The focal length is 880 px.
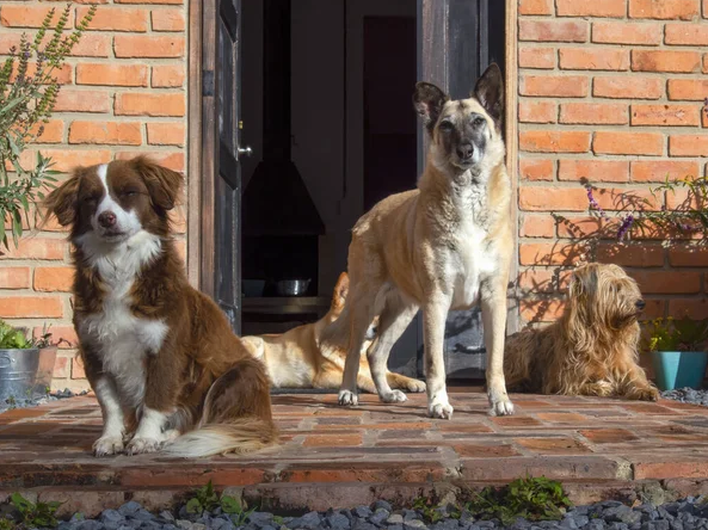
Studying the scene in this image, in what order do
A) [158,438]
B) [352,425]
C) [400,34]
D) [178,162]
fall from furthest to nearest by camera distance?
[400,34] → [178,162] → [352,425] → [158,438]

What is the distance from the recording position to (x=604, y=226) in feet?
17.9

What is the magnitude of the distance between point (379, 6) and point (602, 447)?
8.17m

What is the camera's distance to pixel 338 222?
1005cm

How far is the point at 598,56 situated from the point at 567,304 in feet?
5.23

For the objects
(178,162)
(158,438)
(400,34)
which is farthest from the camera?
(400,34)

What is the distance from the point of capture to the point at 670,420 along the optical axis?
3.71 metres

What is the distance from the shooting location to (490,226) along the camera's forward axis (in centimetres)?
405

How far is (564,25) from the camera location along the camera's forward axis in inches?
214

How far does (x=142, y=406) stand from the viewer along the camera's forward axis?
9.50ft

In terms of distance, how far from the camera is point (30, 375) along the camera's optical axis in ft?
15.8

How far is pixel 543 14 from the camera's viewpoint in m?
5.43

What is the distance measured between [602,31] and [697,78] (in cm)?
67

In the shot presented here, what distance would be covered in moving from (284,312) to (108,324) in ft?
20.2

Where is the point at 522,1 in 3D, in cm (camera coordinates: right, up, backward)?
(104, 162, -542)

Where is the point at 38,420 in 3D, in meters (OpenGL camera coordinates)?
(-1.35, -0.67, -3.79)

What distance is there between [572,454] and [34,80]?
3.79 meters

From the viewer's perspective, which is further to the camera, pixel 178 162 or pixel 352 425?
pixel 178 162

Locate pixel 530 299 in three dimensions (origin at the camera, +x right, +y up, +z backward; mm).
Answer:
(1093, -210, -5445)

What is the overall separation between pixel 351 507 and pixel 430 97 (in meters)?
2.33

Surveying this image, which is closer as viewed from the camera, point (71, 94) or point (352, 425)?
point (352, 425)

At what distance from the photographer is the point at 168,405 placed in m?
2.84

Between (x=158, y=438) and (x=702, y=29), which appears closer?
(x=158, y=438)
